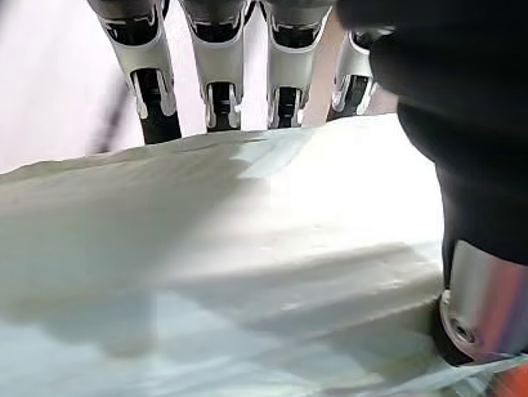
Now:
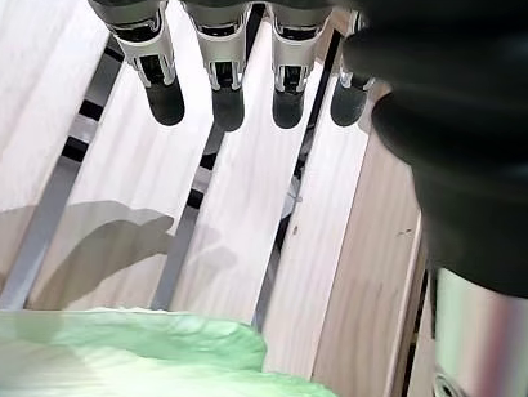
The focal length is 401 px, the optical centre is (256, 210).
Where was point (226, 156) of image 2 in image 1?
hidden
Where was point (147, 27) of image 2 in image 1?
on the gripper
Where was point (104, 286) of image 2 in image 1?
hidden
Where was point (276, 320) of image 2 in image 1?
hidden
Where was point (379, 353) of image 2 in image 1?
hidden
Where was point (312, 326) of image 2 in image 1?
hidden
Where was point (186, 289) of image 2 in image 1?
hidden
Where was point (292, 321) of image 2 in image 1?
hidden
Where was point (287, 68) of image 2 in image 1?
on the gripper
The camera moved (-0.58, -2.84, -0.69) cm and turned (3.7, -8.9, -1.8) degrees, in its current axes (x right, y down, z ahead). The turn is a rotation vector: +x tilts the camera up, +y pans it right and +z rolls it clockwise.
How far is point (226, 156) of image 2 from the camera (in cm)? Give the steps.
Match in image 1: hidden, so can't triangulate
Depth by eye ≈ 24.9 cm
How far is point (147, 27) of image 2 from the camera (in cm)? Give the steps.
Match in image 1: it moves with the camera, so can't triangulate
Depth by eye ≈ 11.6 cm
